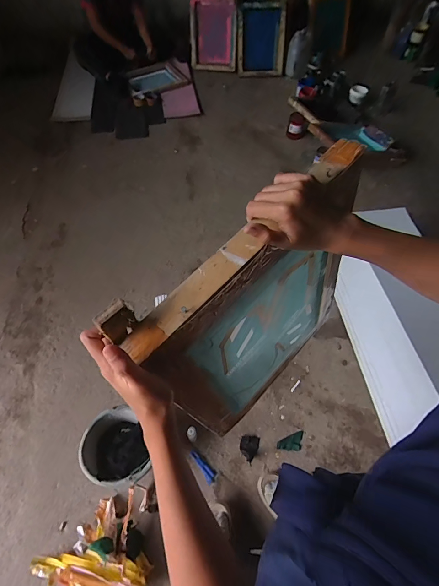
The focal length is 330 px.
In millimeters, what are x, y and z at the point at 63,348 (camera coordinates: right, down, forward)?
(-661, 235, 1379)

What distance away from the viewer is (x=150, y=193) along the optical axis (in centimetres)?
204.9

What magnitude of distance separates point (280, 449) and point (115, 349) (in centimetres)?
110.5

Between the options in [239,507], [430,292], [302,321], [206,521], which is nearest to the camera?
[206,521]

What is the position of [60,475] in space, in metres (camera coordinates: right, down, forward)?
(-0.550, 0.629, 1.125)

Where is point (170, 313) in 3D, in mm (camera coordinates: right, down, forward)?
(-49, 21, 322)

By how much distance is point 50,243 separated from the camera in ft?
5.313

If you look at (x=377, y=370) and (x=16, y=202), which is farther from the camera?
(x=16, y=202)

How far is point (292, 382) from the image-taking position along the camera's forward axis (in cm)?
135.2

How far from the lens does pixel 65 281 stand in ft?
4.977

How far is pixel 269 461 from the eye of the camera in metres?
1.173

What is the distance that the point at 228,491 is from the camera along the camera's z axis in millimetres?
1124

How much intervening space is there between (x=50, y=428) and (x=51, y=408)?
73 millimetres

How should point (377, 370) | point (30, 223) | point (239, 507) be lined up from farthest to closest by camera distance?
point (30, 223)
point (377, 370)
point (239, 507)

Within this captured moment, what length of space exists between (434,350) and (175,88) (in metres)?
2.369

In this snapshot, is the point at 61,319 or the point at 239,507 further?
the point at 61,319

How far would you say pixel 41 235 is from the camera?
172.1cm

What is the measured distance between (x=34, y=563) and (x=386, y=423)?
126.5cm

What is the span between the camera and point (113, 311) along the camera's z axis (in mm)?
296

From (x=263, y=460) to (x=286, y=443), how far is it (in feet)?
0.358

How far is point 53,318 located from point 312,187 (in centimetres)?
138.5

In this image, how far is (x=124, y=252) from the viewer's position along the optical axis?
5.237ft

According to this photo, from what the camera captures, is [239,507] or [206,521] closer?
[206,521]
